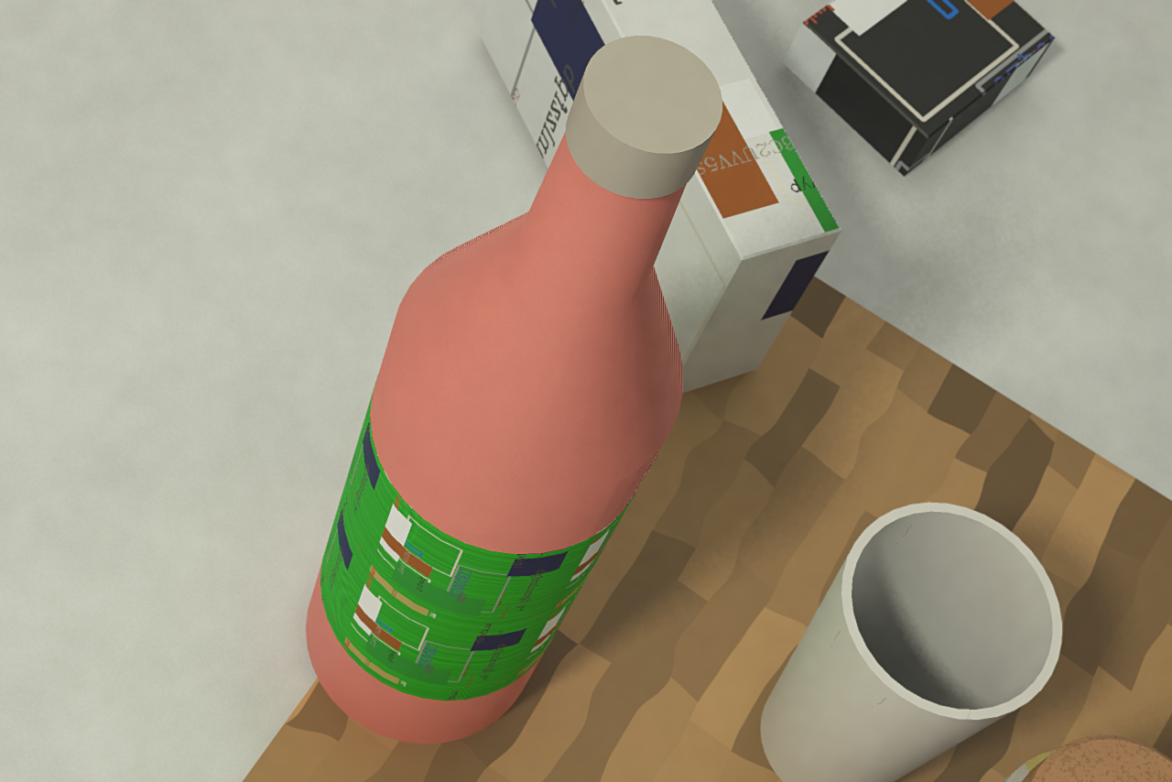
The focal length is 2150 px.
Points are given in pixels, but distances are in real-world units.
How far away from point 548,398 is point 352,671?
0.18 meters

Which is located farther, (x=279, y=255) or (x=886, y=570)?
(x=279, y=255)

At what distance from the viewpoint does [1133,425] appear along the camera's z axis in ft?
2.66

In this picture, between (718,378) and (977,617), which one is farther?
(718,378)

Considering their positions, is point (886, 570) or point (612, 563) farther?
point (612, 563)

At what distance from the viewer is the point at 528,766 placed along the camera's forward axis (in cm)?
69.1

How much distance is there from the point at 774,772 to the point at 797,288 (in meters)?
0.16

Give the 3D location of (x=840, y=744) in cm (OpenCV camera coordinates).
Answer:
(7.8, 10.8, 65.7)

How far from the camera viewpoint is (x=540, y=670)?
2.321 feet

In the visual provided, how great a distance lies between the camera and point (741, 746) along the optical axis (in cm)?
71.1

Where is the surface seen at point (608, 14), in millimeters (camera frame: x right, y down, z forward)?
(8, -127, 722)

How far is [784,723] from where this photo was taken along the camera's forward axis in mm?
686

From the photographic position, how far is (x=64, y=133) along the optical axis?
766 millimetres

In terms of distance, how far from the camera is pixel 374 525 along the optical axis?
58.3 centimetres

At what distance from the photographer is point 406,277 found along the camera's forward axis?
770 millimetres

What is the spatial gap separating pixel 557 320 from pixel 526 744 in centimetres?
23.8

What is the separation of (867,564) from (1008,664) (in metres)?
0.05
